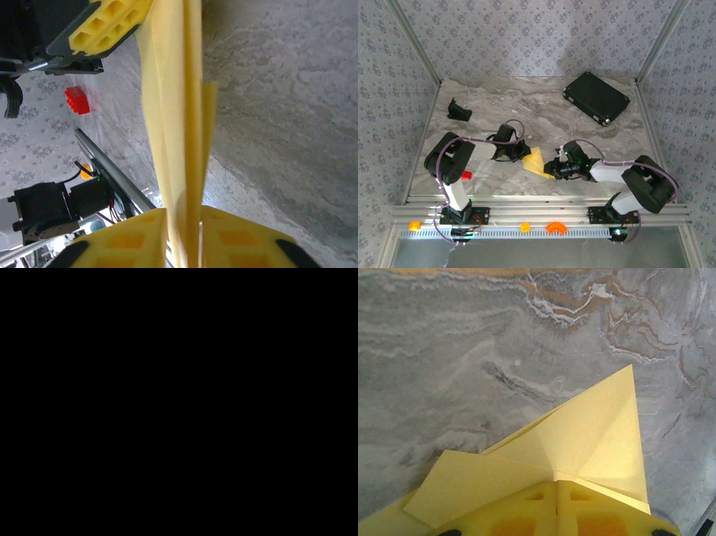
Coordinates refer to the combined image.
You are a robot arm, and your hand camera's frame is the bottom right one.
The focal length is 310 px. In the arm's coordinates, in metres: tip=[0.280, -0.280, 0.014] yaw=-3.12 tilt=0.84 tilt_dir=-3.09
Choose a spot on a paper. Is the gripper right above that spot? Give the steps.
Paper: pixel (597, 430)
Going straight down, the gripper lands at: (548, 496)
Error right in the image ≈ 0.022 m
Error up in the image ≈ 0.014 m
Image right, in the arm's axes = (cos(yaw), sin(yaw)) = (cos(-3.12), sin(-3.12)) = (-1.000, -0.022)
Image up, in the arm's axes = (-sin(yaw), cos(yaw)) = (0.022, -1.000)
Move = error right × image right + error up × image up = 0.022 × (-1.000, -0.022) + 0.014 × (0.022, -1.000) = (-0.022, -0.014) m
Target = tip + move = (0.280, -0.280) + (-0.022, -0.014) = (0.258, -0.294) m
Length of the move = √((-0.022)² + (-0.014)²) = 0.026 m
Lined up (within 0.02 m)? 0.026 ≥ 0.02, so no
